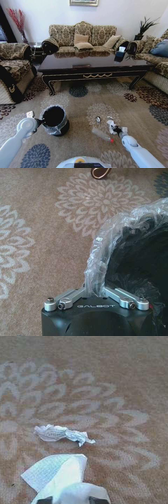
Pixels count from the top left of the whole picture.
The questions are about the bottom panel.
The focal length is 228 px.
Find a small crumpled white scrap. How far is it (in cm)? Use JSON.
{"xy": [63, 434], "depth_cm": 33.3}
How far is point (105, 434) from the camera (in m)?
0.35
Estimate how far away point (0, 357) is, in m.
0.52
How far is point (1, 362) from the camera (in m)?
0.50
